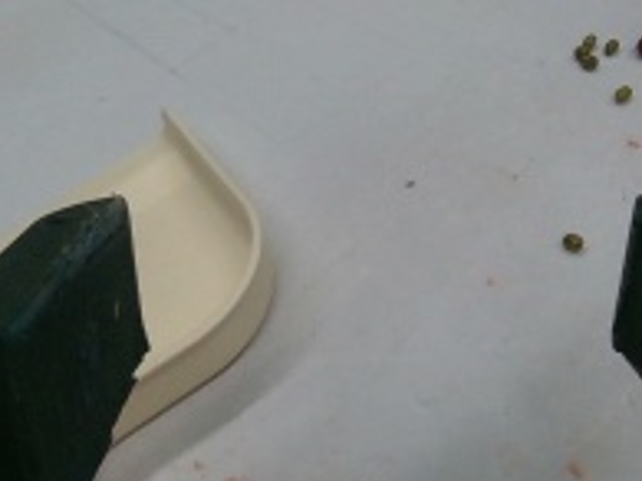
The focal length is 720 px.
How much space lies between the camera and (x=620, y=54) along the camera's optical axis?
0.734 ft

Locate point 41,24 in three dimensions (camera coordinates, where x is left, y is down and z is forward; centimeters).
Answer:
(12.9, -9.9, 34.0)

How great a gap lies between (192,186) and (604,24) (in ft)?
0.472

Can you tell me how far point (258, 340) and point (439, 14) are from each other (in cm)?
14.6

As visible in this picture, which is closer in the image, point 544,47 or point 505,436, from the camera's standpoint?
point 505,436

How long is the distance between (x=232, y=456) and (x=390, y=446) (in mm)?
38

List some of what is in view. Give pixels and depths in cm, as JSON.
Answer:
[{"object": "cream dustpan", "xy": [205, 248], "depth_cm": 21.2}]

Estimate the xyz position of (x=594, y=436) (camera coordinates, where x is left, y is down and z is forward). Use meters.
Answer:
(-0.058, 0.042, 0.147)

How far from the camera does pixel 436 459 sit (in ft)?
0.502

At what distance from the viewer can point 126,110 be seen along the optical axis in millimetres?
274

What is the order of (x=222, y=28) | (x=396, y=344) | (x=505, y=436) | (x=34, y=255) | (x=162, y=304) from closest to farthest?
(x=34, y=255) → (x=505, y=436) → (x=396, y=344) → (x=162, y=304) → (x=222, y=28)

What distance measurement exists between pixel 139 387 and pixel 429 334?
0.071 m

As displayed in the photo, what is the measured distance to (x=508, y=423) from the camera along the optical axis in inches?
6.07

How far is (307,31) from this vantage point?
0.278 metres

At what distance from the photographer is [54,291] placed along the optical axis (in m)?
0.082

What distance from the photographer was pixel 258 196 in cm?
22.4

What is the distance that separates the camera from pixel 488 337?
17.0cm

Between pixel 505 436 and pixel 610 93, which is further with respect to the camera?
pixel 610 93
